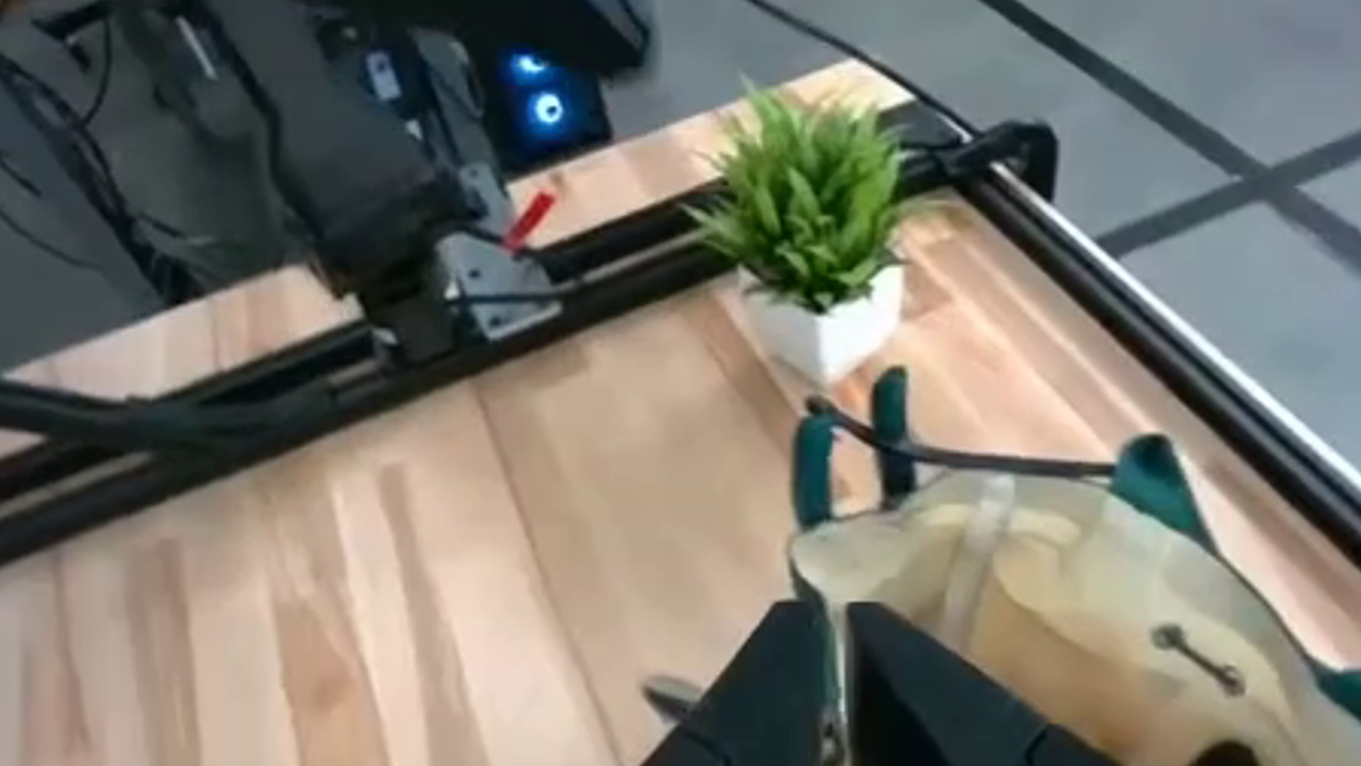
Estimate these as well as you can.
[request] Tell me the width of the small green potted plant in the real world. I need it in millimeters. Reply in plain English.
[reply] The width of the small green potted plant is 95 mm.
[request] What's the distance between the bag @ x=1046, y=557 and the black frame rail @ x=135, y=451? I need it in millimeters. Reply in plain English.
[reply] The distance separating the bag @ x=1046, y=557 and the black frame rail @ x=135, y=451 is roughly 493 mm.
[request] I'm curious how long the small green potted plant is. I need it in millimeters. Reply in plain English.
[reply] Measured along its longest side, the small green potted plant is about 141 mm.
